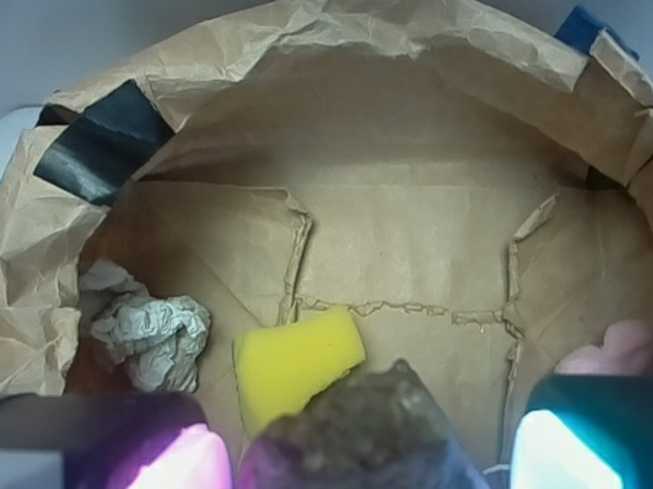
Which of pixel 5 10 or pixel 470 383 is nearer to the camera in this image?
pixel 5 10

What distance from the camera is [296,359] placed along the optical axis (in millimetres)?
194

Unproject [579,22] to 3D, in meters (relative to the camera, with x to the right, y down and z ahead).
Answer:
(0.073, -0.065, 0.133)

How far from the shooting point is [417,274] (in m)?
0.234

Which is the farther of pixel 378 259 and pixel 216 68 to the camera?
pixel 378 259

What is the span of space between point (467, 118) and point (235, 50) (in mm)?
123

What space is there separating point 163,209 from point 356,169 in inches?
3.92

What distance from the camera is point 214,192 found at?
0.243 metres

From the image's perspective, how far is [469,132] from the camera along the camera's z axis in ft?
0.772

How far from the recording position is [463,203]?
0.239 m

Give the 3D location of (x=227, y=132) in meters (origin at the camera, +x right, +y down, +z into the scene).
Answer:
(-0.048, -0.054, 0.234)

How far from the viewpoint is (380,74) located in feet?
0.689

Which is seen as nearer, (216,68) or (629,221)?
(216,68)

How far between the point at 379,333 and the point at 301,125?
0.353 ft

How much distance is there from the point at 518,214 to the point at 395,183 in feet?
0.210

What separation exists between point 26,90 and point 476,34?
0.732 feet

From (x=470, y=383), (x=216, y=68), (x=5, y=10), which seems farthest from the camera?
(x=470, y=383)

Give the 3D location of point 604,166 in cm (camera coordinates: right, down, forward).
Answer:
(11.0, -3.1, 18.2)

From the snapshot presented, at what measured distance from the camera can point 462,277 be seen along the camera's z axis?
23.3cm

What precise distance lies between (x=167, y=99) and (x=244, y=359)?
0.103 metres

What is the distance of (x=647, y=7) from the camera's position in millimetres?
170

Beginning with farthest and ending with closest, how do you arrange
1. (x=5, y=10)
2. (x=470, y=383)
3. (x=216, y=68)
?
(x=470, y=383)
(x=5, y=10)
(x=216, y=68)

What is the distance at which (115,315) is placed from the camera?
196mm
